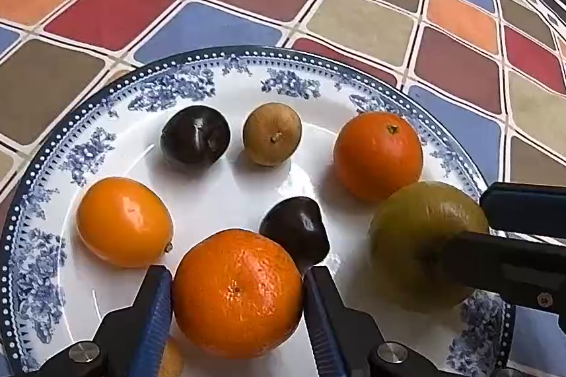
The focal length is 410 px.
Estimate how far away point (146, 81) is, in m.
0.193
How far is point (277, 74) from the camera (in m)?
0.204
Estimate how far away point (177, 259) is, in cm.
15.6
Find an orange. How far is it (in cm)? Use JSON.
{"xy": [236, 284], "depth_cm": 10.4}
